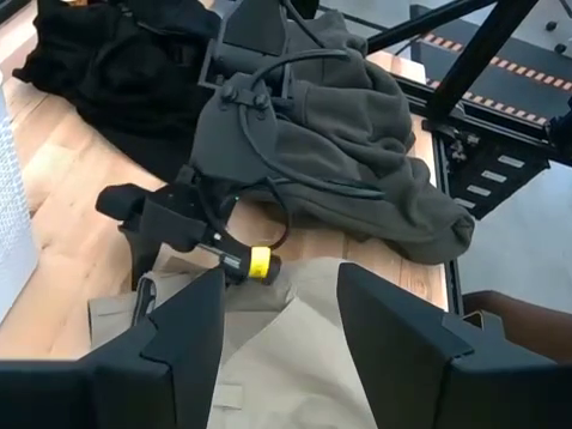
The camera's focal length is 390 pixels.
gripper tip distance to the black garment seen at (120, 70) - 449 millimetres
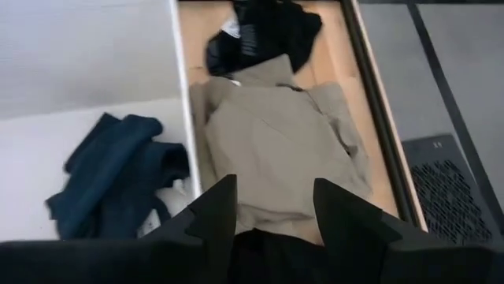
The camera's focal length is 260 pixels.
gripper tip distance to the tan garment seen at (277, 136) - 277 millimetres
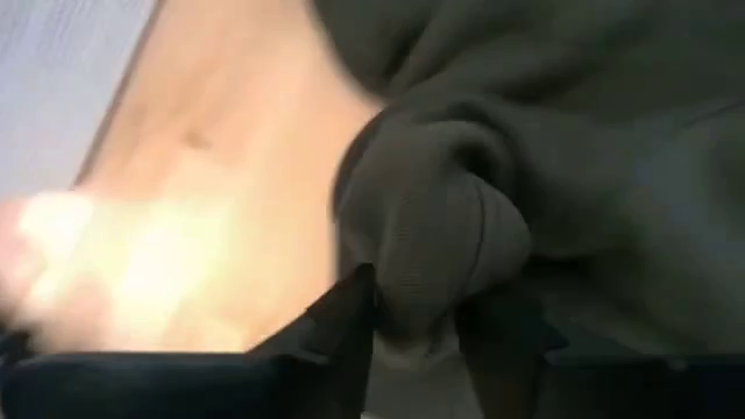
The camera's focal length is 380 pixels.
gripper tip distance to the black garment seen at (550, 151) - 75 millimetres
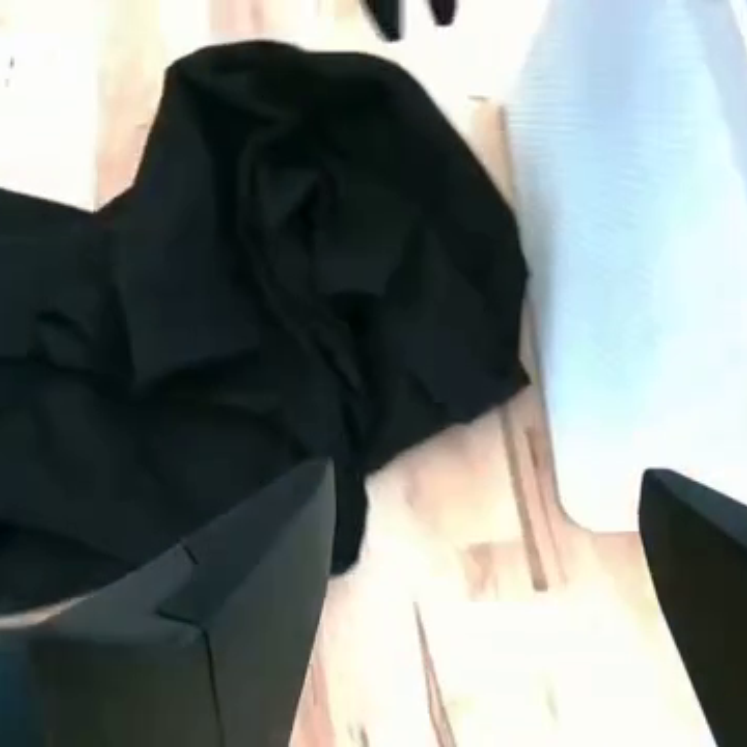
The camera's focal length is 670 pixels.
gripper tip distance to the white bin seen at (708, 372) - 190 millimetres
